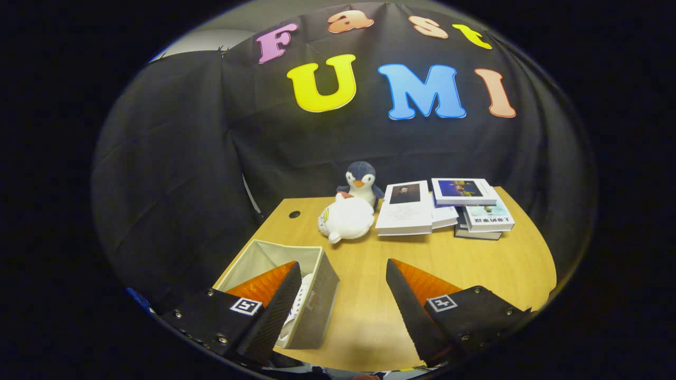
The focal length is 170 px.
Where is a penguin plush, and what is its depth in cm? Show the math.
Pixel: (362, 189)
Opposite edges: (345, 173), (381, 189)
Apparent span = √((381 - 345)² + (189 - 173)²) = 39 px
Physical span ≈ 15.0 cm
Distance from the camera = focal length · physical span / apparent span = 170 · 15.0 / 39 = 65.4 cm
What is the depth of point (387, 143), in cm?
72.4
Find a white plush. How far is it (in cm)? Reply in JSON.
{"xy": [346, 219], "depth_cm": 52.8}
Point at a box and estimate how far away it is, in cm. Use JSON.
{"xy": [266, 255], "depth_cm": 40.7}
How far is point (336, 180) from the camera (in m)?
0.884
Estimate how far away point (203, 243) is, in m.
0.665
